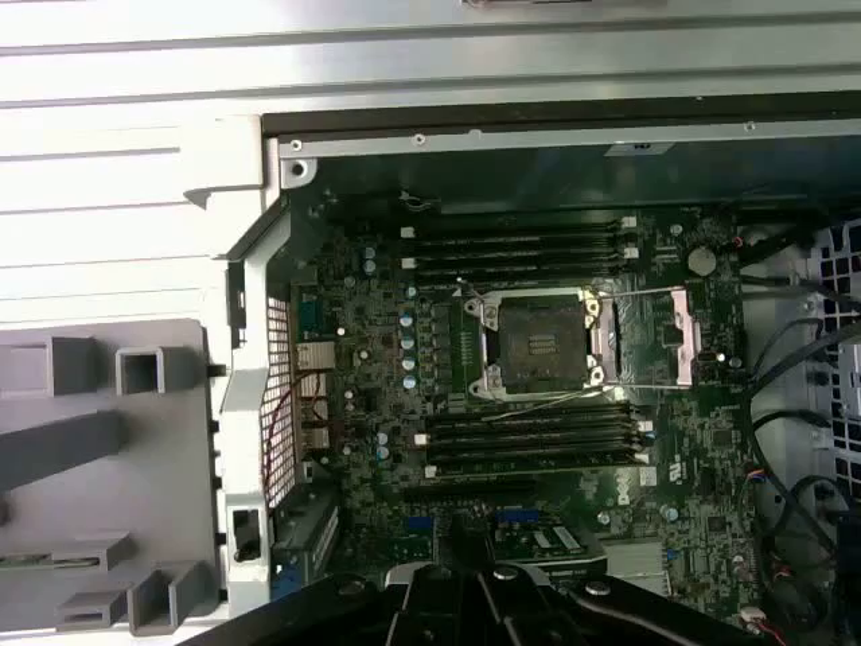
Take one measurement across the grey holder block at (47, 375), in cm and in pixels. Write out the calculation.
Real span ≈ 3.7 cm
Edges: (45, 338), (49, 396)
Apparent span = sqrt((49 - 45)^2 + (396 - 338)^2) = 58 px
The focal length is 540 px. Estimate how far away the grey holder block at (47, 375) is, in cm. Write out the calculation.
Depth = focal length * real span / apparent span = 540 * 3.7 / 58 = 34.4 cm
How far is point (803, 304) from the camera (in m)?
0.384
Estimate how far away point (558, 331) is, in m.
0.363
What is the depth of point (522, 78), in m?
0.387
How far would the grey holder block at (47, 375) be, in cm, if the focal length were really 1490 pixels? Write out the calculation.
Depth = focal length * real span / apparent span = 1490 * 3.7 / 58 = 95.1 cm
